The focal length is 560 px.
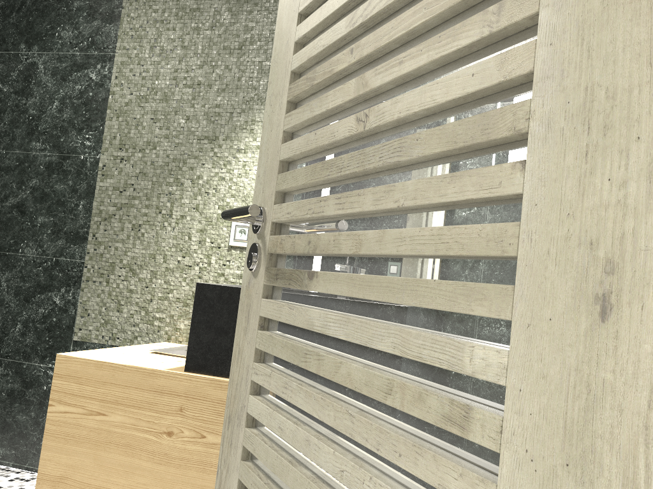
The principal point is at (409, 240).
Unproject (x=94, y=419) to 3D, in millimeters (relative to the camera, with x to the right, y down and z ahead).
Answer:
(-1148, 654, 2027)

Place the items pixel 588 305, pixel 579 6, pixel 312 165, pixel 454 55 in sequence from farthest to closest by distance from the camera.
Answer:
pixel 312 165
pixel 454 55
pixel 579 6
pixel 588 305

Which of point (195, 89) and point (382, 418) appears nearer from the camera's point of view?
point (382, 418)

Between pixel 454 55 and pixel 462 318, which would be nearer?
pixel 462 318

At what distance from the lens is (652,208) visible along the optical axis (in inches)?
17.7

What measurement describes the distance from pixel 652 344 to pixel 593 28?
30cm

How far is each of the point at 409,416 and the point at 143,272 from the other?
8.06 feet

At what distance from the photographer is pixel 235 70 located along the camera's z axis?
9.17ft

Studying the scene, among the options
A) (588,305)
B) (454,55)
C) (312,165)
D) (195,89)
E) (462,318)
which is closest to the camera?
(588,305)

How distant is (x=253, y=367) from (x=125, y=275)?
200 cm

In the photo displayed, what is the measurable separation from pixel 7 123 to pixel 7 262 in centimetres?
77

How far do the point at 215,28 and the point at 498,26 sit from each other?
2.60 m

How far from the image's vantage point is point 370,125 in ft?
2.85

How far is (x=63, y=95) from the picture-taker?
3004mm

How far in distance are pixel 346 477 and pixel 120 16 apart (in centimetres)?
305

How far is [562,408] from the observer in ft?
1.63

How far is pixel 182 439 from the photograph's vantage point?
76.7 inches

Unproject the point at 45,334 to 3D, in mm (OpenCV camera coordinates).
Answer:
(-1873, 485, 2862)

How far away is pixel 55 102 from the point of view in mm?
3012

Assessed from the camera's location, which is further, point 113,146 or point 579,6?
point 113,146

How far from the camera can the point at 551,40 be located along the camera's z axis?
1.87 ft

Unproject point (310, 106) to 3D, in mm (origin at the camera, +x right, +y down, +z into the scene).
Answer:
(-193, -260, 1082)

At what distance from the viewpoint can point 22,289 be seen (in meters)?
2.92
